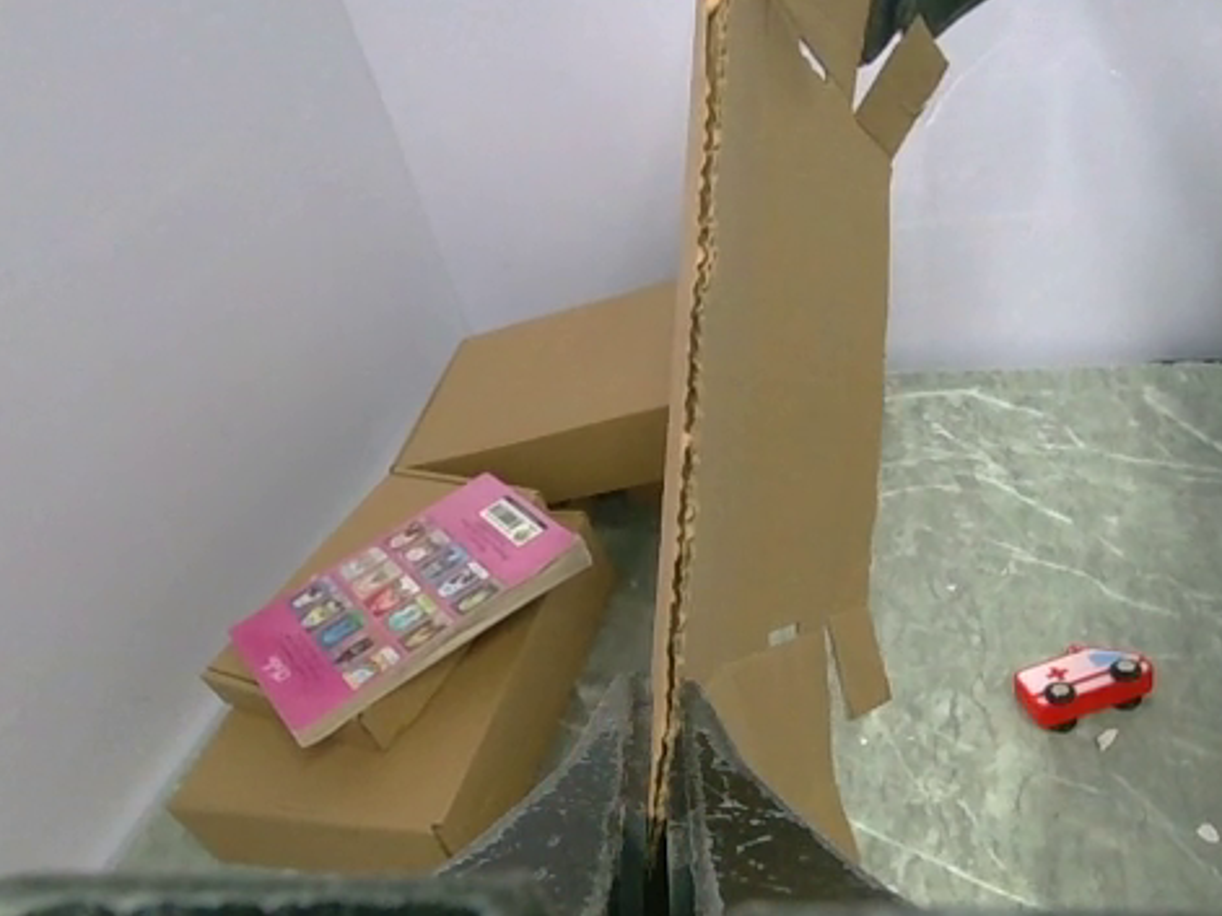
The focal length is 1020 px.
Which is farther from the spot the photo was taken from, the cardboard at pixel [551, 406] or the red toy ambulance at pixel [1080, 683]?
cardboard
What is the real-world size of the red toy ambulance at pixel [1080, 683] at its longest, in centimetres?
7.2
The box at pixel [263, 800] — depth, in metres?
0.576
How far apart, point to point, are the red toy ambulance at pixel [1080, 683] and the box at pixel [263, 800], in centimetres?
46.3
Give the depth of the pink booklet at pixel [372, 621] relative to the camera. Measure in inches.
23.9
